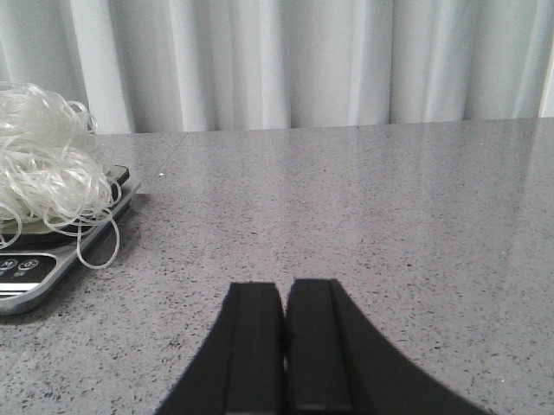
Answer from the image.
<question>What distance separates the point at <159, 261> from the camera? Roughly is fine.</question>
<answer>Maybe 0.33 meters.</answer>
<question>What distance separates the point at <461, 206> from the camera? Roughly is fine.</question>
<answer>Maybe 0.40 meters.</answer>
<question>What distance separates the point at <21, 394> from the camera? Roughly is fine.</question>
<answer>Maybe 0.21 meters.</answer>
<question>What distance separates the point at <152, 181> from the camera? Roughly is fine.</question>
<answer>Maybe 0.49 meters.</answer>
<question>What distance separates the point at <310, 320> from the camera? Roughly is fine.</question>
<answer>Maybe 0.09 meters.</answer>
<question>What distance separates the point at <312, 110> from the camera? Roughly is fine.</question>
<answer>Maybe 0.72 meters.</answer>
